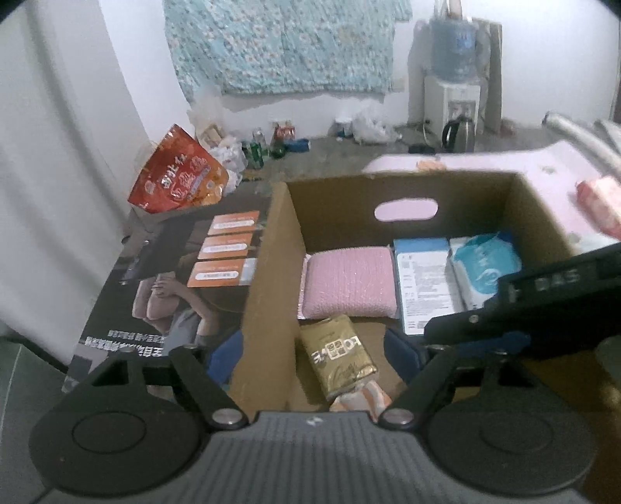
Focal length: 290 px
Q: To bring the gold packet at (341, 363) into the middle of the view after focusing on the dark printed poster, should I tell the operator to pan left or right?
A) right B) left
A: A)
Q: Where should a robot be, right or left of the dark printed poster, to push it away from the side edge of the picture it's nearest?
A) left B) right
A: A)
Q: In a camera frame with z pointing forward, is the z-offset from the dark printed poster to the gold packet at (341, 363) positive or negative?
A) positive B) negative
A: B)
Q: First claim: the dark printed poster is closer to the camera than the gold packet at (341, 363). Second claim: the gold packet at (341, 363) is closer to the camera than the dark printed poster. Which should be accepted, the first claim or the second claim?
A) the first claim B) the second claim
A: B)
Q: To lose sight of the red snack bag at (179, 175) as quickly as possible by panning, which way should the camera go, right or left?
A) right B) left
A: A)
